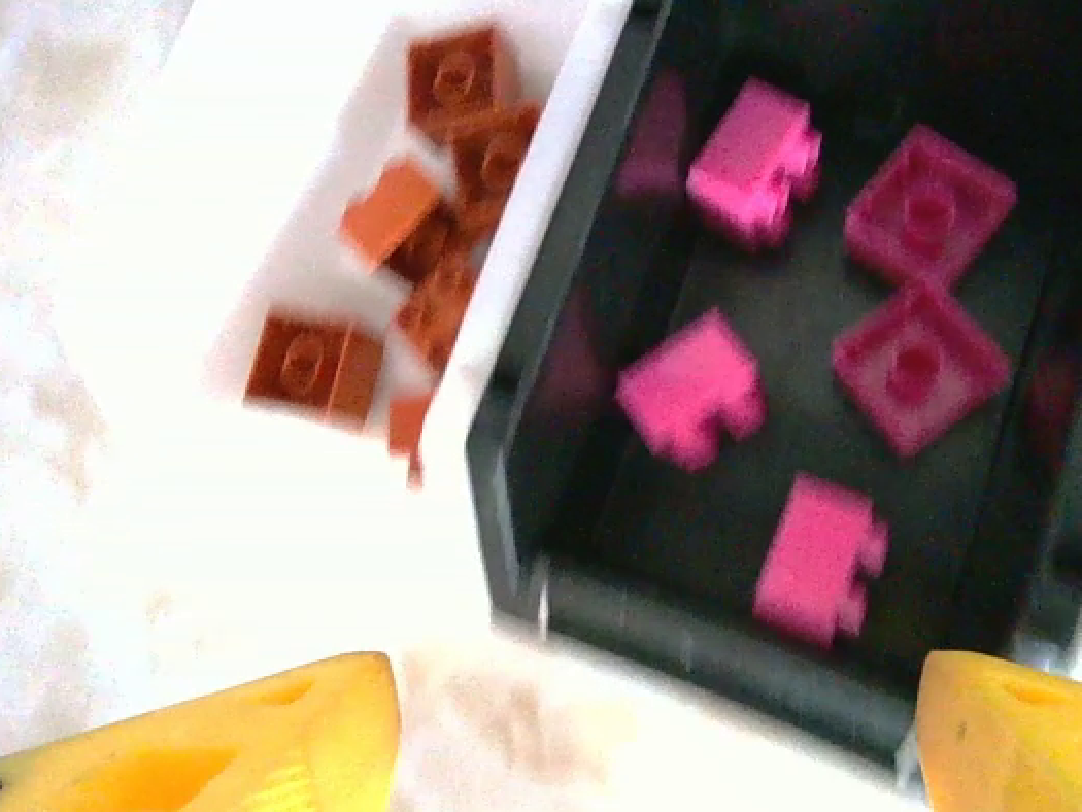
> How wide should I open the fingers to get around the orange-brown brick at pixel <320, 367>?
3.7 centimetres
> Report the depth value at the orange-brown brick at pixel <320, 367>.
24.6 centimetres
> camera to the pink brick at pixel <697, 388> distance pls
20.6 centimetres
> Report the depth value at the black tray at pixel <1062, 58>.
18.3 centimetres
